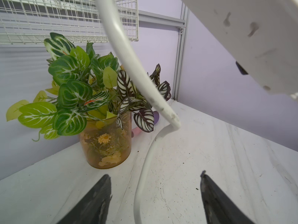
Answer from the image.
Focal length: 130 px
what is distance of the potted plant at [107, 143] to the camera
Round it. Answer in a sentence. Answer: I'd say 13 inches.
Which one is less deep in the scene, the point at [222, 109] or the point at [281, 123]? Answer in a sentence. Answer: Pretty sure it's the point at [281, 123].
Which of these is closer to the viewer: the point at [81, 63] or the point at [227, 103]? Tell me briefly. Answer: The point at [81, 63], I think.
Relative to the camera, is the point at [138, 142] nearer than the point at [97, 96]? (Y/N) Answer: N.
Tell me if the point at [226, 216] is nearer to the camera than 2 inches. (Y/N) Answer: N.
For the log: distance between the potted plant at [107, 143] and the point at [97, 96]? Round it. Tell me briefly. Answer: Looks like 6 inches.
